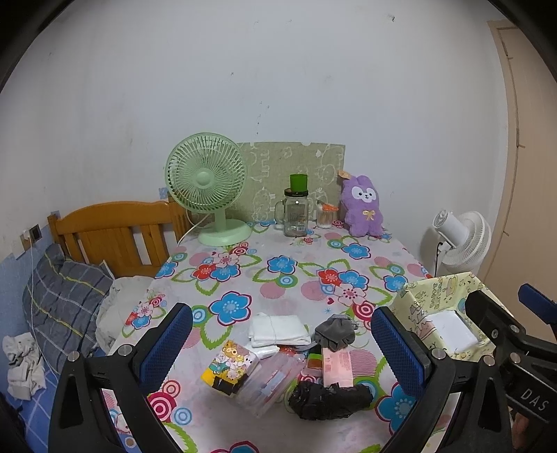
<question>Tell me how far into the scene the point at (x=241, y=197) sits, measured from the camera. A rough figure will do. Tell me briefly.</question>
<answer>That's 75 cm.</answer>
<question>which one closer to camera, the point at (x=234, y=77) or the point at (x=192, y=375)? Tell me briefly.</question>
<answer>It's the point at (x=192, y=375).</answer>
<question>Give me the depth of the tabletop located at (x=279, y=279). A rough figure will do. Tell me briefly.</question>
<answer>Around 48 cm.</answer>
